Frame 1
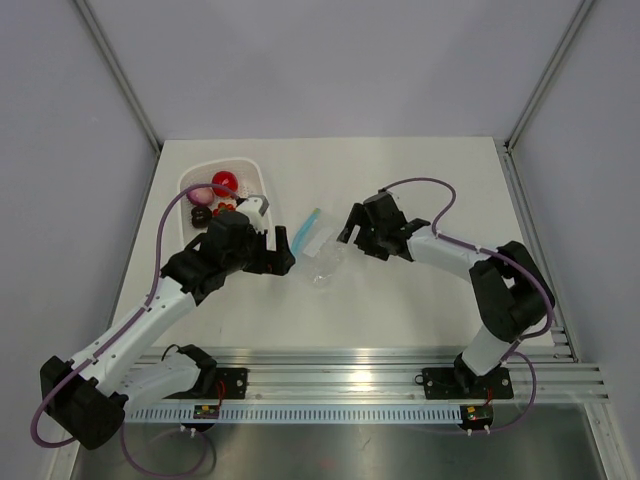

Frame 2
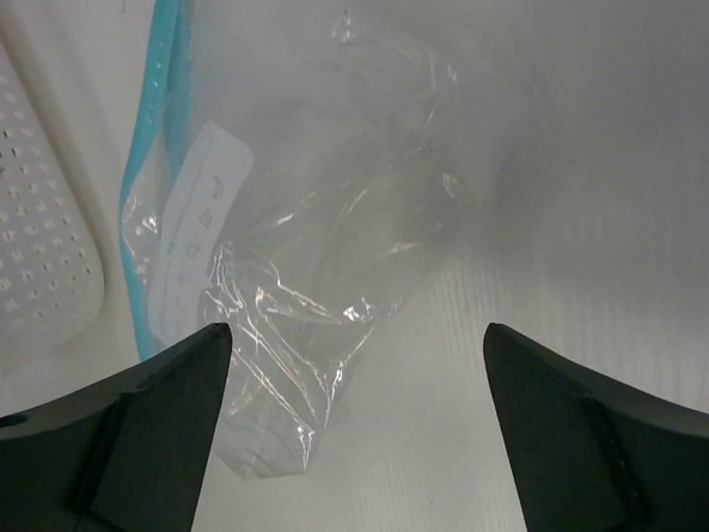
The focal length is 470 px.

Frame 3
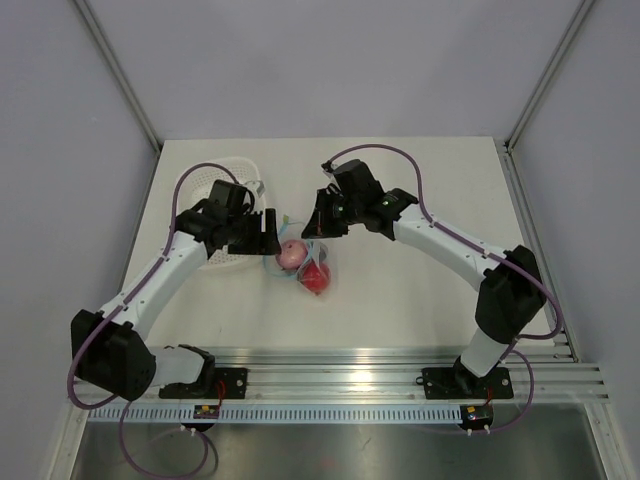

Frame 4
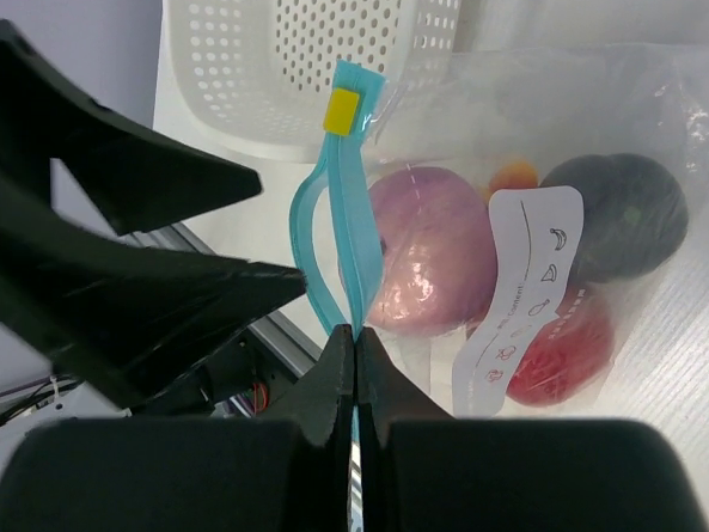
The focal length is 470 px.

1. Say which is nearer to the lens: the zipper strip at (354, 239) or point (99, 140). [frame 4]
The zipper strip at (354, 239) is the nearer one.
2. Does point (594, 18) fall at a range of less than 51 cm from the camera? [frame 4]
yes
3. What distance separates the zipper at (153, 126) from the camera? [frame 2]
Around 25.2 cm.
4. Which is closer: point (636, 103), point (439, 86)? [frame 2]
That's point (636, 103).
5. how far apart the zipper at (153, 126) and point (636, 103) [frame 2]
Looks like 22.5 cm.
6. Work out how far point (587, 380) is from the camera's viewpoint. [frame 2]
Somewhere near 9.6 cm.
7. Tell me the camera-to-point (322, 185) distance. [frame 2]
It's 20.9 cm away.
